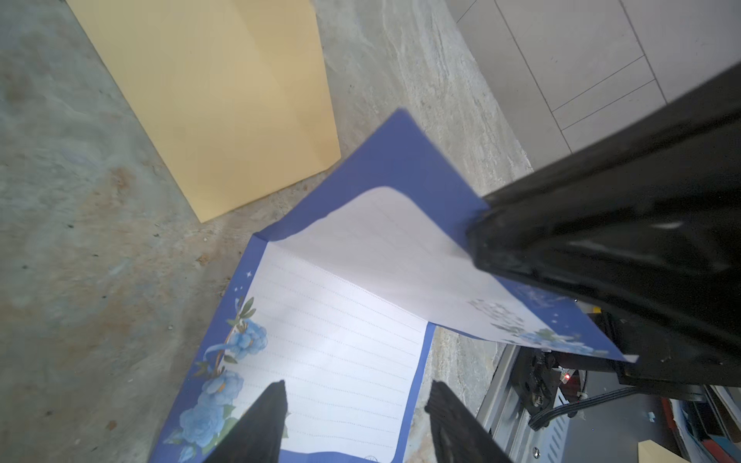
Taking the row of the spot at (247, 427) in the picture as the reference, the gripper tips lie above it.
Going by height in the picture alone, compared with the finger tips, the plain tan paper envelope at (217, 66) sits higher.
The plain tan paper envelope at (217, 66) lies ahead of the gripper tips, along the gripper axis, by 7 inches.
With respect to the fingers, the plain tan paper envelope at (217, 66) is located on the left.
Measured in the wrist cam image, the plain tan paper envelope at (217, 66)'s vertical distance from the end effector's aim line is 5 inches up.
